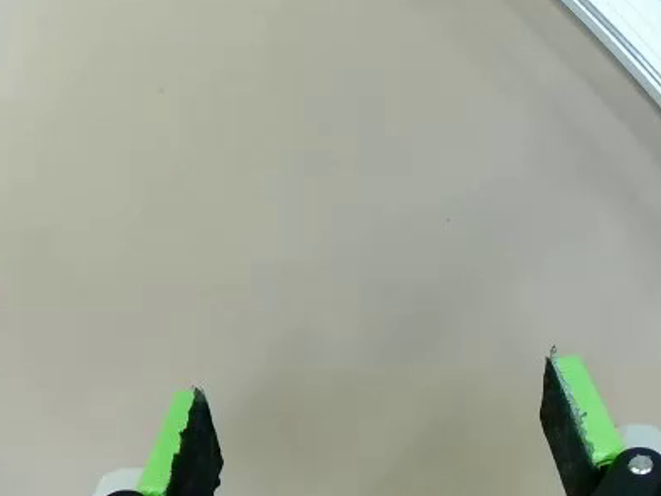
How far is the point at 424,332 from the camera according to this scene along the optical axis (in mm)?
243

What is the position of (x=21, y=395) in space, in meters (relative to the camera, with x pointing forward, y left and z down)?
(0.280, 0.158, 0.078)

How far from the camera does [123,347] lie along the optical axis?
0.881ft

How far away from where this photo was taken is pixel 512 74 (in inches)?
9.46

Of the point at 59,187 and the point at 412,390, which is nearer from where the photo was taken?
the point at 412,390

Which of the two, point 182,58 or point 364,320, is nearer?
point 364,320

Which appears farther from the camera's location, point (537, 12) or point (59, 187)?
point (59, 187)

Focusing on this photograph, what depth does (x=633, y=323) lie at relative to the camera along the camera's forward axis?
22.6cm

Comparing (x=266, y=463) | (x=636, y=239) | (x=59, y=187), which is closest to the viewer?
(x=636, y=239)

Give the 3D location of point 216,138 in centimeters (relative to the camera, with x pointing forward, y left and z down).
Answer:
(26.4, 5.1, -4.8)

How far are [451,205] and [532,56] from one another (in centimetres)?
7.3

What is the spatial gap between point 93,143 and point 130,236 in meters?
0.050

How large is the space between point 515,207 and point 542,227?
1.4cm

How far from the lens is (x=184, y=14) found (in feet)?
0.888

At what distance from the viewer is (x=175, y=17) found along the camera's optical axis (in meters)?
0.271

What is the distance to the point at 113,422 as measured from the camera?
0.879ft

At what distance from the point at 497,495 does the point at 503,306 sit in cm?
7.9

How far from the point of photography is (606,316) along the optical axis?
9.01 inches

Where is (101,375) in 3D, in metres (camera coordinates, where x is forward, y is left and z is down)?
(0.270, 0.107, 0.061)

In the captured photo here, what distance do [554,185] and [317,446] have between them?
0.478 ft

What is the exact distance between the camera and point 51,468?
27.5 cm

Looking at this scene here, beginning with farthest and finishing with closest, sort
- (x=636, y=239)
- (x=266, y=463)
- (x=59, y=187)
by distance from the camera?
(x=59, y=187), (x=266, y=463), (x=636, y=239)

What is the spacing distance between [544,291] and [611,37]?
11.0 cm
